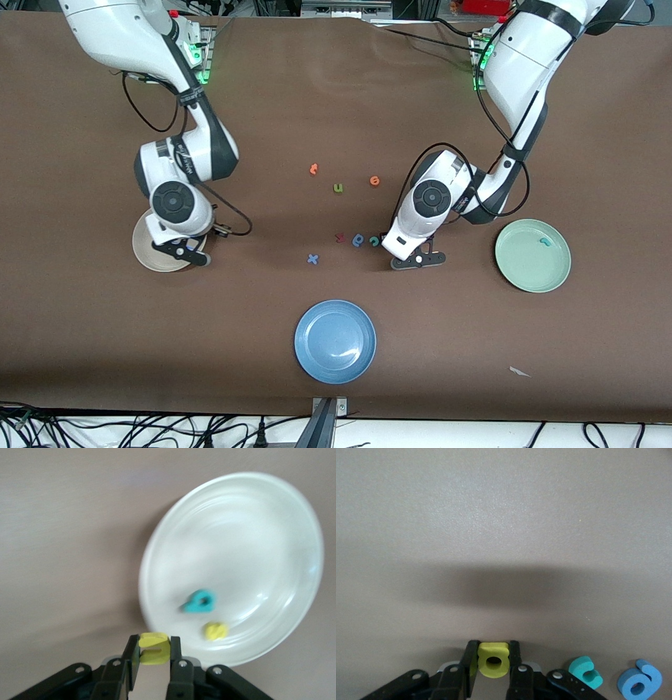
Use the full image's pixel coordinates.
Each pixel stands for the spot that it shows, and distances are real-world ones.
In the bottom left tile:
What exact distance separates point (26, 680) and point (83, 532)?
0.536 feet

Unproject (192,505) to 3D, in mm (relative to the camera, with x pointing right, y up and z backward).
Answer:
(21, 63, -183)

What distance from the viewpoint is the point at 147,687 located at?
242 mm

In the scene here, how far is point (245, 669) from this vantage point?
269 millimetres

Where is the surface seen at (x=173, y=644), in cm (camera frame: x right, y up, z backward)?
(0.3, -4.9, -14.3)

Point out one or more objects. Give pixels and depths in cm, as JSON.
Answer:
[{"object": "beige plate", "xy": [231, 511], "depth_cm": 20.0}]

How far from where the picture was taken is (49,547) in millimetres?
182

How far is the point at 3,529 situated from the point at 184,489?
163 mm

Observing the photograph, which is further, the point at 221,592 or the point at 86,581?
the point at 221,592

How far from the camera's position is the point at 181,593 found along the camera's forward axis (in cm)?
21.3

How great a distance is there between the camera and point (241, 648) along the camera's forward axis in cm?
23.9

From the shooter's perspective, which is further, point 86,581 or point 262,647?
point 262,647

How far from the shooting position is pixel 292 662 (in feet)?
0.938

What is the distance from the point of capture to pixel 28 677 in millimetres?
206

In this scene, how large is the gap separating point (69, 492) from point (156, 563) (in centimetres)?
9.8

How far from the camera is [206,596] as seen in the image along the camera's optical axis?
0.217 m

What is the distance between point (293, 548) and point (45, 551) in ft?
0.829

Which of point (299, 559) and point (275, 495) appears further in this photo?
point (299, 559)
